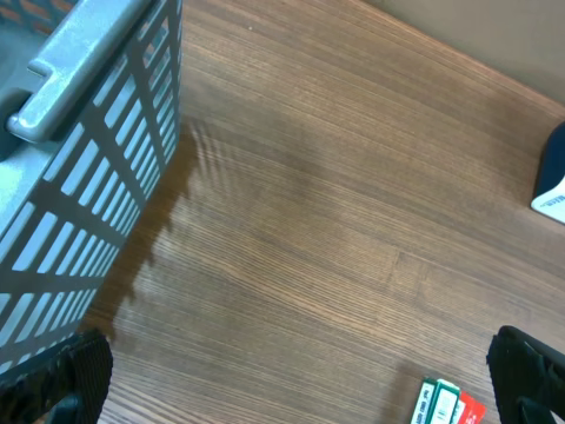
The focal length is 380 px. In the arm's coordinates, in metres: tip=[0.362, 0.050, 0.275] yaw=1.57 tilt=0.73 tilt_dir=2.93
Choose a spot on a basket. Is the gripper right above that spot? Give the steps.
Basket: pixel (51, 83)
Going straight down, the gripper lands at: (246, 320)
Error right in the picture ≈ -0.070 m
Error up in the picture ≈ 0.071 m
Picture right, in the arm's axes = (cos(yaw), sin(yaw)) = (cos(1.57), sin(1.57)) = (0.001, 1.000)
Picture up, in the arm's axes = (-sin(yaw), cos(yaw)) = (-1.000, 0.001)
Move = error right * picture right + error up * picture up = -0.070 * (0.001, 1.000) + 0.071 * (-1.000, 0.001) = (-0.071, -0.070) m
New position = tip + move = (0.362, 0.050) + (-0.071, -0.070) = (0.291, -0.020) m
Length of the move = sqrt((-0.071)^2 + (-0.070)^2) = 0.100 m
Lined up (within 0.02 m)? 0.100 >= 0.02, so no
